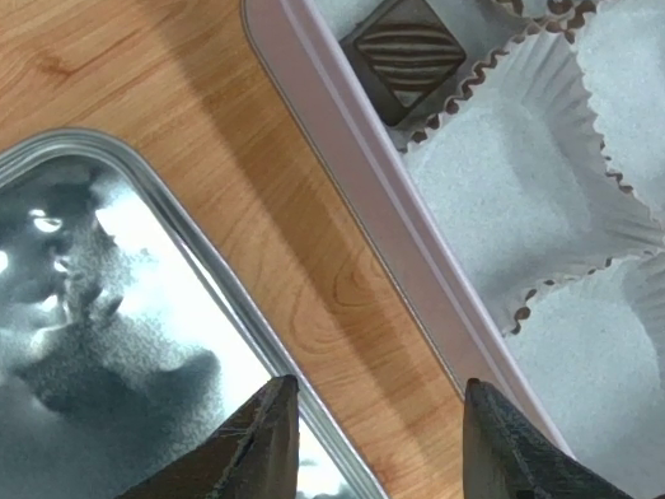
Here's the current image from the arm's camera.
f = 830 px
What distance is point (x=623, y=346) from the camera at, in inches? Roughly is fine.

Roughly 10 in

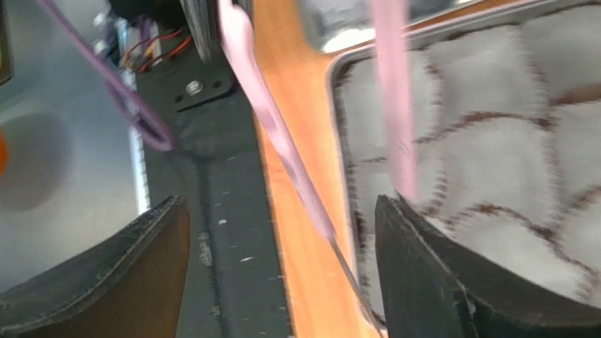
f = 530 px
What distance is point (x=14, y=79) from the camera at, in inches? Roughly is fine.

Roughly 22 in

